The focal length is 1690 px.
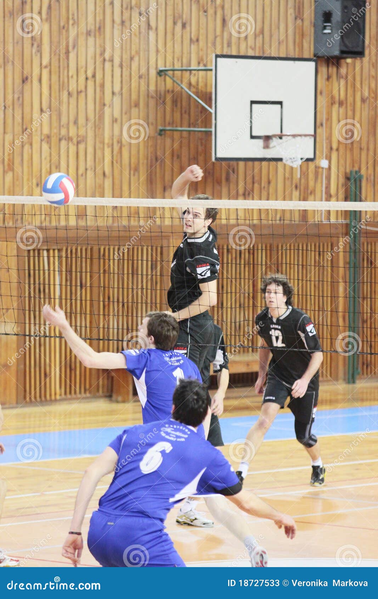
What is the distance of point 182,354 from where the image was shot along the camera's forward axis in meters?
11.4

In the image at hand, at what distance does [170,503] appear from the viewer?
319 inches

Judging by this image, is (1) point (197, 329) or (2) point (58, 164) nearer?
(1) point (197, 329)

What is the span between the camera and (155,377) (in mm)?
10609

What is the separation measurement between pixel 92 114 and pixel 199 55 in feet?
8.17

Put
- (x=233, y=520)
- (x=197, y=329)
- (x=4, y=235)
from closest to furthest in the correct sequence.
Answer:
(x=233, y=520)
(x=197, y=329)
(x=4, y=235)

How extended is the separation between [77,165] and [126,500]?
56.5ft

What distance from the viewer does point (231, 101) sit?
84.6ft

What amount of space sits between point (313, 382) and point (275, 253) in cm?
1248

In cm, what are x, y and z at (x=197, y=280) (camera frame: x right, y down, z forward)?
(6, -15, 1337)

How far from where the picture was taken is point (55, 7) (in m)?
24.5

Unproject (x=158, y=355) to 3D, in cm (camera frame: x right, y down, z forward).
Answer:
(-20, 35, 1071)

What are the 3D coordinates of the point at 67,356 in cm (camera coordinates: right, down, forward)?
(-183, 86, 2528)

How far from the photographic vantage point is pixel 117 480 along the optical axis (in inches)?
322

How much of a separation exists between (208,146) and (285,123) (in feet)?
4.23

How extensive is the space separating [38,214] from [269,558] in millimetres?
13735

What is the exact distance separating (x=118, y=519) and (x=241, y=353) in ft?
65.7

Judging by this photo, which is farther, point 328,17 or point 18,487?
point 328,17

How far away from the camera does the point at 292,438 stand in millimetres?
21047

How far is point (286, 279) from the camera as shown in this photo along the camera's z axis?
15977 millimetres

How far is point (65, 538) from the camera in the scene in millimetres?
12141

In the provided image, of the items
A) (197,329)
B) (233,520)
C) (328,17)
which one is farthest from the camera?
(328,17)
